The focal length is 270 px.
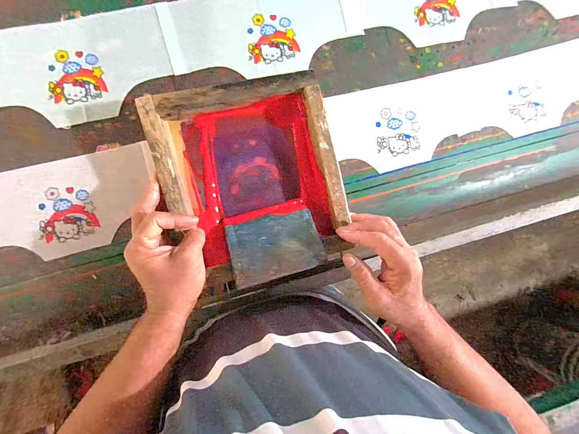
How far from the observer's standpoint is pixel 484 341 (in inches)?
55.40

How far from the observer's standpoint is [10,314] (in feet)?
1.276

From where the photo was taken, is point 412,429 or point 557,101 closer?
point 412,429

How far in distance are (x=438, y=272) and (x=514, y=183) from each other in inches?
42.36

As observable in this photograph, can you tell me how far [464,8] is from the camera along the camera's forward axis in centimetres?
45.8

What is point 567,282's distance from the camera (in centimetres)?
139.4

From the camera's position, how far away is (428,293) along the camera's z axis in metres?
1.421

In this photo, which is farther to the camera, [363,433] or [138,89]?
[138,89]

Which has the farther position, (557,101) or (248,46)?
(557,101)

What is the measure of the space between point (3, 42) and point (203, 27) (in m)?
0.282

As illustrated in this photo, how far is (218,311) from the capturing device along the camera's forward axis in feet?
1.259

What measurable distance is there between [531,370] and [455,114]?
63.62 inches

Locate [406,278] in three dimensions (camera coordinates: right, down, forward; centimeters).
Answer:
(13.6, 7.1, 31.5)

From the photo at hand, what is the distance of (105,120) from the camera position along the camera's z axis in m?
0.405

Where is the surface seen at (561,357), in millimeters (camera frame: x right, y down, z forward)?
(1308, 675, 1303)

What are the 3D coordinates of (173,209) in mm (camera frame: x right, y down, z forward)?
(-151, -10, 352)

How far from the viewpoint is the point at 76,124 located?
397 mm

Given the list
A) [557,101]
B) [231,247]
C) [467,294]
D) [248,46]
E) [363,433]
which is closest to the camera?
[363,433]

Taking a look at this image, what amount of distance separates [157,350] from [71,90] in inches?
15.20

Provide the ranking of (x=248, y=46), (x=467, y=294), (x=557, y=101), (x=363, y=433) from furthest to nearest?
(x=467, y=294) → (x=557, y=101) → (x=248, y=46) → (x=363, y=433)

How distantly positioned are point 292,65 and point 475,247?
1427mm

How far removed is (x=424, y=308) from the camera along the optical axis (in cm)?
34.2

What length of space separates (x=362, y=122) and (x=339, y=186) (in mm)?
136
